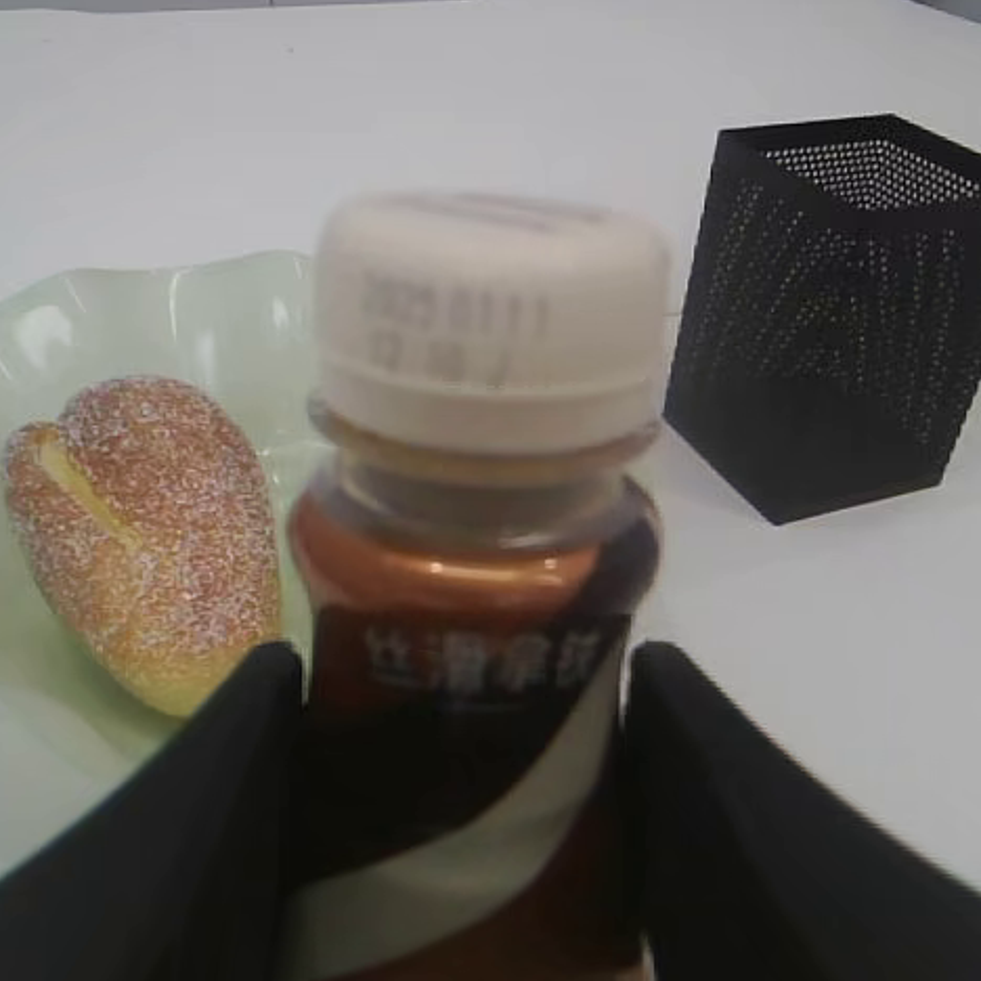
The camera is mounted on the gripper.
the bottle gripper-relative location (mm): right 0, then up 31, then back 17
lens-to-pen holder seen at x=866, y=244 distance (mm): 284
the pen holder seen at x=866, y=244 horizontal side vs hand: right
